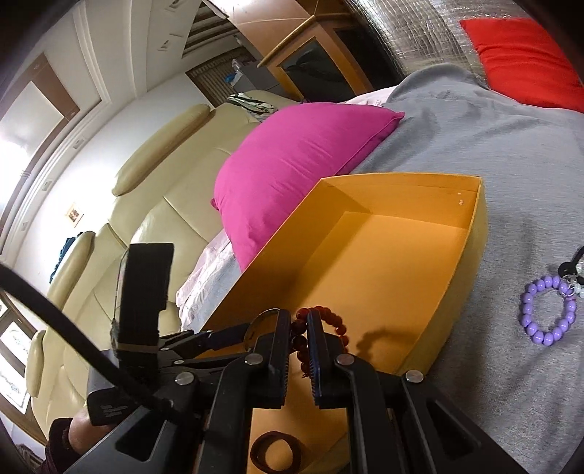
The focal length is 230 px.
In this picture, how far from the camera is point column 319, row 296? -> roughly 235 mm
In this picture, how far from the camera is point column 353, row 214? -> roughly 290 mm
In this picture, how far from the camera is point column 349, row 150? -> roughly 333 mm
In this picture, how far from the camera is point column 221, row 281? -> roughly 422 mm
